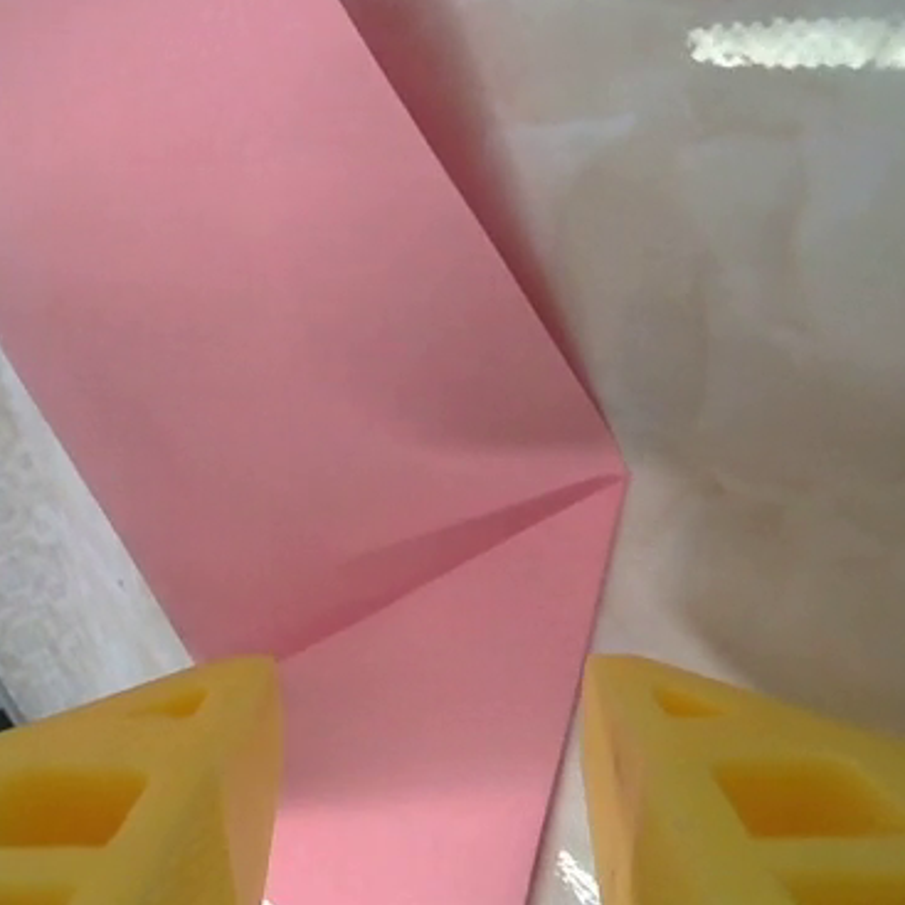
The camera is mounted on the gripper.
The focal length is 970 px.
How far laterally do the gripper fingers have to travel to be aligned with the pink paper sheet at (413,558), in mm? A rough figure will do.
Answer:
Relative to the jaws, the side-to-side position of the pink paper sheet is 2 millimeters left.
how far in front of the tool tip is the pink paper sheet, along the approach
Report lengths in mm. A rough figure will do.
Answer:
The gripper's remaining advance to be level with the pink paper sheet is 28 millimeters.
